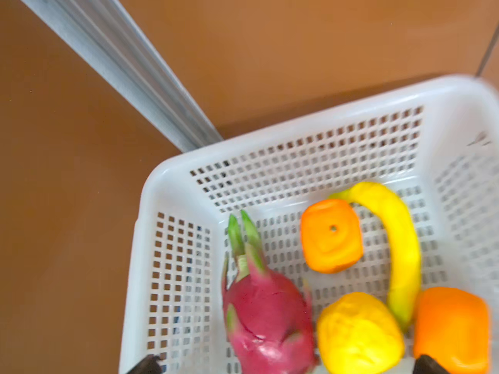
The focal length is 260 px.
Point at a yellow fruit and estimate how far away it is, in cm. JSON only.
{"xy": [359, 334], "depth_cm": 20.9}
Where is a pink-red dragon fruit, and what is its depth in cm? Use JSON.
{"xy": [266, 308], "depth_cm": 22.6}
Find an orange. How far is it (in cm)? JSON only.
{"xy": [452, 318], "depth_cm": 19.8}
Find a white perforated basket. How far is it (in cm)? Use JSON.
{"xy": [433, 139], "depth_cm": 26.2}
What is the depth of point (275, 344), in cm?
21.6
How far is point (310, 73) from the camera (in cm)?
27.6
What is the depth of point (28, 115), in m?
0.211
